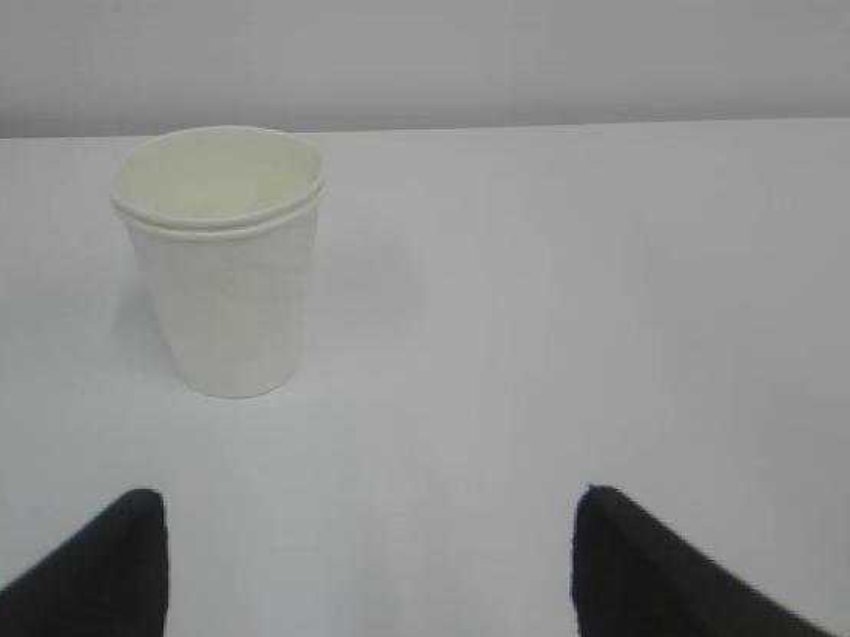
- the off-white tapered paper cup width estimate: 60 mm.
- the off-white tapered paper cup len: 100 mm.
